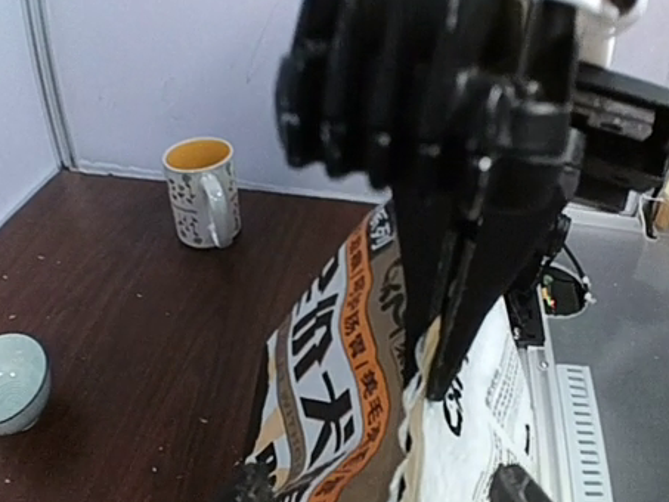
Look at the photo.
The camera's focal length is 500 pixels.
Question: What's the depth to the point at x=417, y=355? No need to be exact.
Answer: Roughly 14 centimeters

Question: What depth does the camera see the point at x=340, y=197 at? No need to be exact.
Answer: Roughly 73 centimeters

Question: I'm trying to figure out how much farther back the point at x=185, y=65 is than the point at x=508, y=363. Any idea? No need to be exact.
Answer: Roughly 48 centimeters

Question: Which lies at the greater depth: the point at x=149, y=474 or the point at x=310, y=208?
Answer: The point at x=310, y=208

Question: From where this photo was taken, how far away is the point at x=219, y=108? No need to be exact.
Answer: Roughly 74 centimeters

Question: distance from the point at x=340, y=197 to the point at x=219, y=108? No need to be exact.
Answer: Roughly 24 centimeters

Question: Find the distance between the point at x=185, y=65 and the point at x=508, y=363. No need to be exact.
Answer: Roughly 67 centimeters

